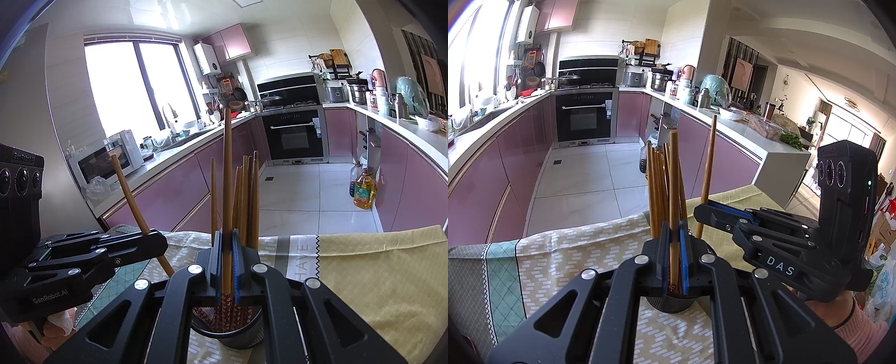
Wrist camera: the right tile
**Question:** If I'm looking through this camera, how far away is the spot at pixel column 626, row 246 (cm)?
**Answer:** Approximately 28.3 centimetres.

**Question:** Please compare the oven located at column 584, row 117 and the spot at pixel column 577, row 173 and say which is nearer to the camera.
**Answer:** The spot at pixel column 577, row 173.

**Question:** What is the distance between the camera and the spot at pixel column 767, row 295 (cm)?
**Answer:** Approximately 5.0 centimetres.

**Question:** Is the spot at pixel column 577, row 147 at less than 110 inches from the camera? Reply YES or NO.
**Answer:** YES.

